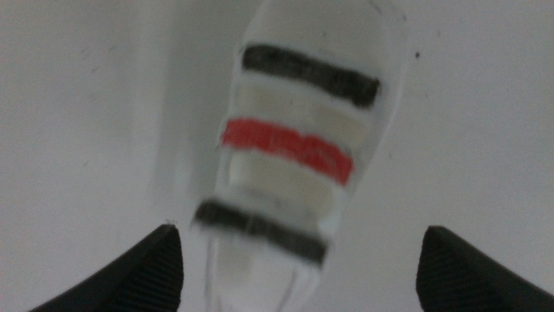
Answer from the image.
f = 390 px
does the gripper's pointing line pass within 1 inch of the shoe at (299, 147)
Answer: nope
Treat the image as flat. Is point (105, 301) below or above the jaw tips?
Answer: below
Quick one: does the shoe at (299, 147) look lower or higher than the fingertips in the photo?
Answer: higher
